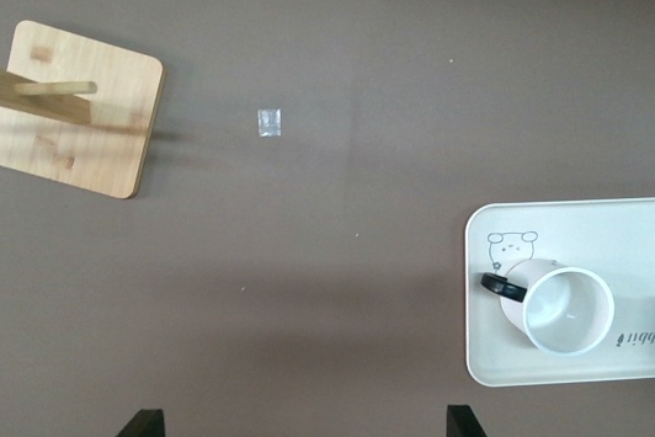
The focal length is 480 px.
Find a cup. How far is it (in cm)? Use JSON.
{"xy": [558, 303], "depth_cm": 56.8}
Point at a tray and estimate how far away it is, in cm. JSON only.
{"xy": [653, 248], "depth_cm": 56.4}
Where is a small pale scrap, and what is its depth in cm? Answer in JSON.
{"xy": [267, 116], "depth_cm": 53.6}
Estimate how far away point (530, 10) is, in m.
0.534
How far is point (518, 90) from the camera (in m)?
0.542
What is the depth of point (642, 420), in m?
0.587
